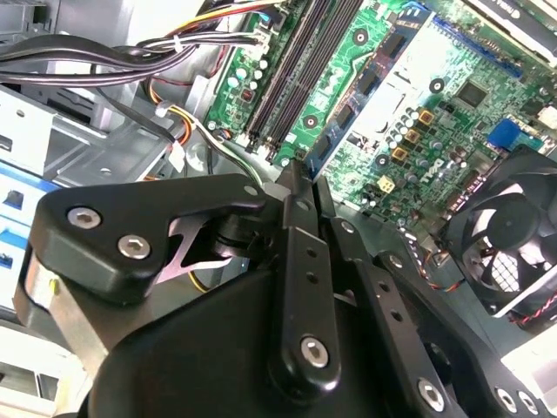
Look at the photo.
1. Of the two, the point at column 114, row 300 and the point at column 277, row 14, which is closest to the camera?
the point at column 114, row 300
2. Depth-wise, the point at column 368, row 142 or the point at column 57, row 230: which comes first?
the point at column 57, row 230
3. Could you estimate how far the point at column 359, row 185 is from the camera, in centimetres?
32.7 centimetres
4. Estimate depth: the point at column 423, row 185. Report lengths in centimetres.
32.5 centimetres
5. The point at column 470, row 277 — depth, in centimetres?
24.5 centimetres
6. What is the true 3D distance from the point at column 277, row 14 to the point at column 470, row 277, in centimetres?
22.7 centimetres
